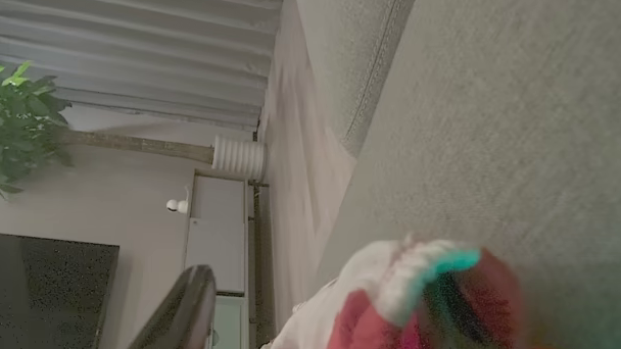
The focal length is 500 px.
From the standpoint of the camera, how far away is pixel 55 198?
320.2 cm

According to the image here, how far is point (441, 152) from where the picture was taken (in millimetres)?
182

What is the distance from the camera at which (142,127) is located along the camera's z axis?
3947 millimetres

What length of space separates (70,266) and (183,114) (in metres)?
1.788

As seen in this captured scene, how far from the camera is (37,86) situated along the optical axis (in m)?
3.176

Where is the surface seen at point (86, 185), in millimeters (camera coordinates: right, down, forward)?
(-1492, 74, 3345)

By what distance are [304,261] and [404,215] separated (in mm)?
1884

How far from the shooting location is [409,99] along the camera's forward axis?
0.230m

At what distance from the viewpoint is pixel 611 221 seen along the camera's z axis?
101 mm

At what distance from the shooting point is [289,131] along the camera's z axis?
109.97 inches

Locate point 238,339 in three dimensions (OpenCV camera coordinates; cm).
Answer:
(-35.0, 79.8, 235.4)

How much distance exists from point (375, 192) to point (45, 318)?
269.0 centimetres

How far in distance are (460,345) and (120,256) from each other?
313.1cm

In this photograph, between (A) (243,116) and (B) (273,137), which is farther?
(A) (243,116)

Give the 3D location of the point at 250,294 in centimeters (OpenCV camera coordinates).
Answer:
(-31.2, 62.6, 256.4)

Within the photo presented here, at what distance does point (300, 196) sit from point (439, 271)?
221.0 cm

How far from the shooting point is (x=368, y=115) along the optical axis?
480 mm

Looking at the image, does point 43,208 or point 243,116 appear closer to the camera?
point 43,208

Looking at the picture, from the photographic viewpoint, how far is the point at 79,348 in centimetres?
236.3

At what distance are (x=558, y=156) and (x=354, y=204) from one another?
0.170 metres

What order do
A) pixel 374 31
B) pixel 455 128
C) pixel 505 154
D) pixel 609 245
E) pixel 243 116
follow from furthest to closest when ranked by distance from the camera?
pixel 243 116, pixel 374 31, pixel 455 128, pixel 505 154, pixel 609 245

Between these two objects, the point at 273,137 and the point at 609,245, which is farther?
the point at 273,137

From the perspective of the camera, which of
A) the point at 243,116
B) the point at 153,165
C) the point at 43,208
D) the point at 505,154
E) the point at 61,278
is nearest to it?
the point at 505,154
